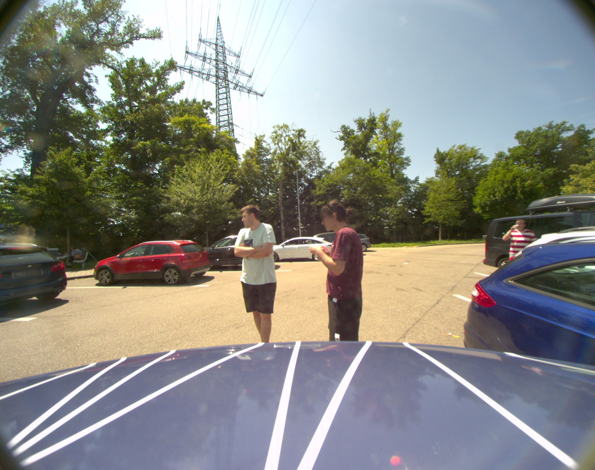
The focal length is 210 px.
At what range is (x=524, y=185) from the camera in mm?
23272

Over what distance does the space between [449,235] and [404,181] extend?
12683 millimetres

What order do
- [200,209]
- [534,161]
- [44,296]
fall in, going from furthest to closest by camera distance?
[534,161] → [200,209] → [44,296]

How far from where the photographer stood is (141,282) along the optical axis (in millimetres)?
6882

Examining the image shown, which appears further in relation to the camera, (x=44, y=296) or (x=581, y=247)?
(x=44, y=296)

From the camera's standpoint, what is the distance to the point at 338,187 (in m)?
31.6

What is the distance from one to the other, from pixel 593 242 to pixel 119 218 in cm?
2571

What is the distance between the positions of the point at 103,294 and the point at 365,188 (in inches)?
1049

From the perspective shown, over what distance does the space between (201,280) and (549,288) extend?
8.91m

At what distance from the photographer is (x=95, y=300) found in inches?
235

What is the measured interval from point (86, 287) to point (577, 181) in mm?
28479

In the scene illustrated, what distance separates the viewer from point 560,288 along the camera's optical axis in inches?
53.9

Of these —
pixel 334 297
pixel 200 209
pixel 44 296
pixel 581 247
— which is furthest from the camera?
pixel 200 209

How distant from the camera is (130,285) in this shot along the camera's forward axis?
7.68 m

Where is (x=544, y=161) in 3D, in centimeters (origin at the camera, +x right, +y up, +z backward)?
(5371, 1648, -4570)

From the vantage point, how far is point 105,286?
7.02 m

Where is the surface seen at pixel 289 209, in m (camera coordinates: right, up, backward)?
(-1.26, 3.71, -28.22)

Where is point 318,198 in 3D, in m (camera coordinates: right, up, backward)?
(2.57, 5.08, -27.31)

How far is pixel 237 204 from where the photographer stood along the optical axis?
23532 millimetres

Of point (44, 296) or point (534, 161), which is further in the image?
point (534, 161)

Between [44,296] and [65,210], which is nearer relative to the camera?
[44,296]

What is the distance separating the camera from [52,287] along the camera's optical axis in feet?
17.0

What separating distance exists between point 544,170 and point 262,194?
60443 mm
